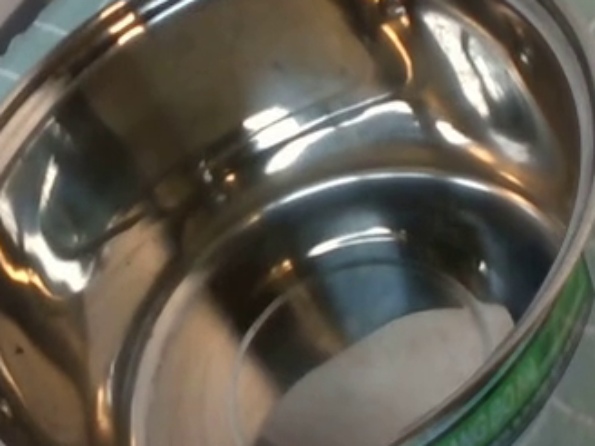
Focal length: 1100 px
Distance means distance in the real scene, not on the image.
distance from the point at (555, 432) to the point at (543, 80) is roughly eleven centimetres
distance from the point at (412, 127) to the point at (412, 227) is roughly four centimetres
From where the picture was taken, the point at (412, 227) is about forty-six centimetres away.
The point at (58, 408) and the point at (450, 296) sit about sixteen centimetres from each other.
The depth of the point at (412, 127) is forty-five centimetres.
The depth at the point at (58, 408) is forty centimetres.
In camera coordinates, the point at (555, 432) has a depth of thirty-four centimetres.
